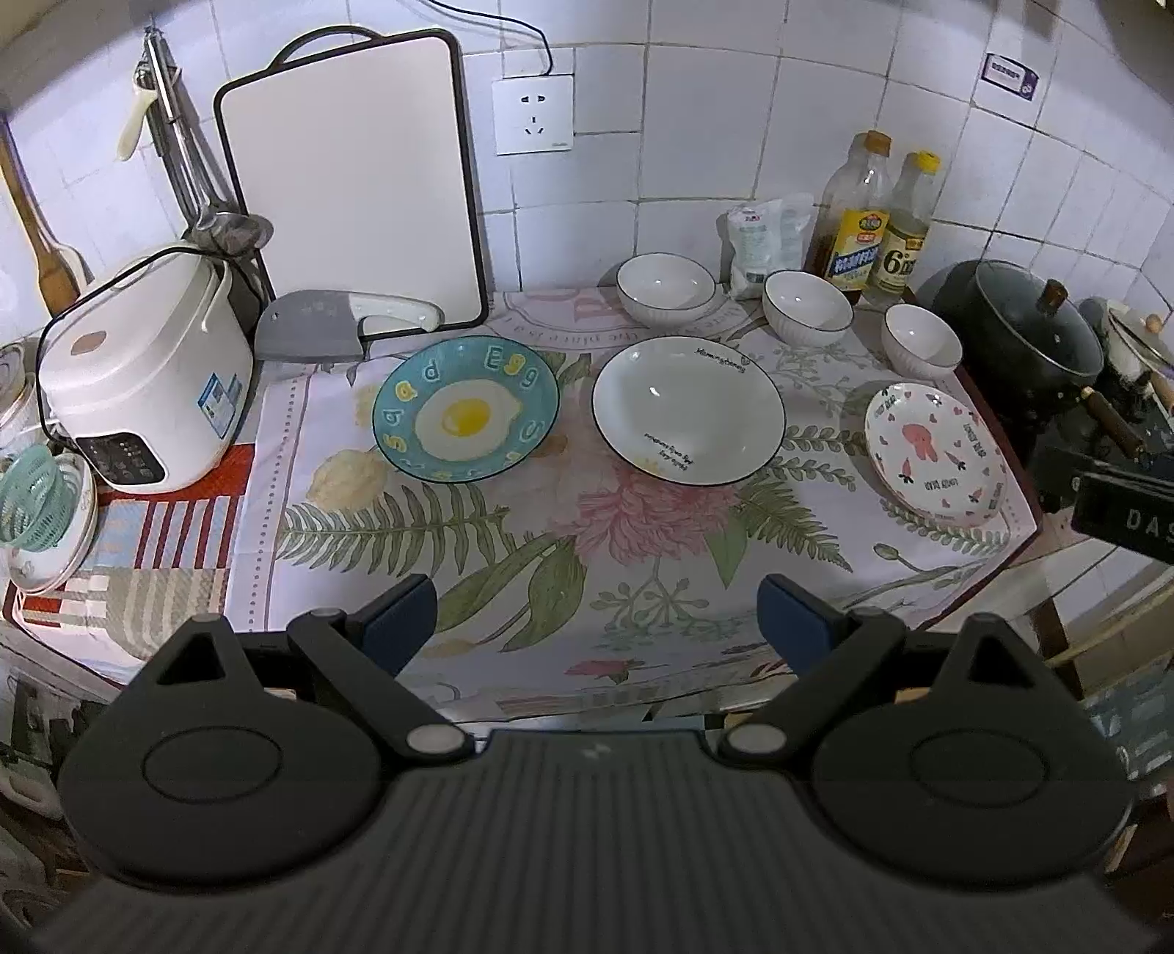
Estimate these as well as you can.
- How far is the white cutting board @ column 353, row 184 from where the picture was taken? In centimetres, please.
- 51.5 centimetres
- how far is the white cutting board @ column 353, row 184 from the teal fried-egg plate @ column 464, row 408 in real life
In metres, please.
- 0.289 metres
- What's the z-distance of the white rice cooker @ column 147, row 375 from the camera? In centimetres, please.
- 41.0 centimetres
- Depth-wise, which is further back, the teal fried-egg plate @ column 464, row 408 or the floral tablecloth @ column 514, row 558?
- The teal fried-egg plate
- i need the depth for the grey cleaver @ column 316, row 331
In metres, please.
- 0.617 metres
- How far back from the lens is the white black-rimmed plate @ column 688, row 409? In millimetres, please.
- 591 millimetres
